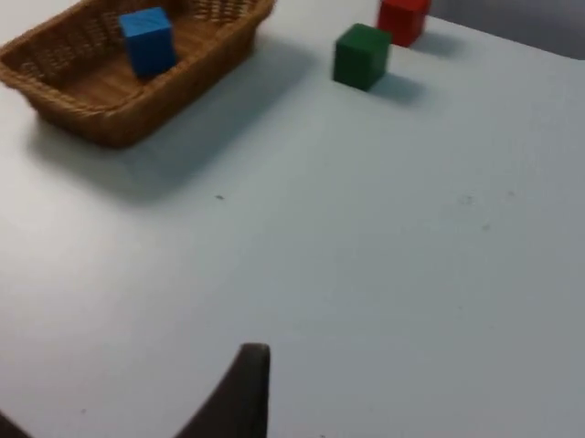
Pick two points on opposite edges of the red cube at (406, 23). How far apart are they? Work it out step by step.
Real span ≈ 5.9 cm
Endpoints: (377, 23), (424, 23)
Span in the image = 424 - 377 = 47 px
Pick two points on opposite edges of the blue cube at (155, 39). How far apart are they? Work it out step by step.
Real span ≈ 5.2 cm
Endpoints: (127, 48), (172, 35)
Span in the image = √((172 - 127)² + (48 - 35)²) = 47 px
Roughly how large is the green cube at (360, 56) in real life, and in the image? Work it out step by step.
Real span ≈ 7.1 cm
Endpoints: (354, 87), (367, 25)
Span in the image = √((367 - 354)² + (87 - 25)²) = 63 px
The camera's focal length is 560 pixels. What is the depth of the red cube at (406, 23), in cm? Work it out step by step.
Depth = focal length × real span / span in the image = 560 × 5.9 / 47 = 70.3 cm
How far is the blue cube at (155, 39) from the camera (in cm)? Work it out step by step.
Depth = focal length × real span / span in the image = 560 × 5.2 / 47 = 62.0 cm
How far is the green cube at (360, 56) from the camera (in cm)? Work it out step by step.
Depth = focal length × real span / span in the image = 560 × 7.1 / 63 = 63.1 cm
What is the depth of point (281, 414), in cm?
39.6
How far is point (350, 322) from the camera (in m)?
0.445
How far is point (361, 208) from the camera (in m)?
0.527
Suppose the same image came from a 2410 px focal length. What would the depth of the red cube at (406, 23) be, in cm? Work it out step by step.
Depth = focal length × real span / span in the image = 2410 × 5.9 / 47 = 302.5 cm
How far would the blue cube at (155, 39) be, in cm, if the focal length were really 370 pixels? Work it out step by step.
Depth = focal length × real span / span in the image = 370 × 5.2 / 47 = 40.9 cm
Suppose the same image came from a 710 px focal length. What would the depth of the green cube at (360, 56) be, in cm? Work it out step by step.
Depth = focal length × real span / span in the image = 710 × 7.1 / 63 = 80.0 cm
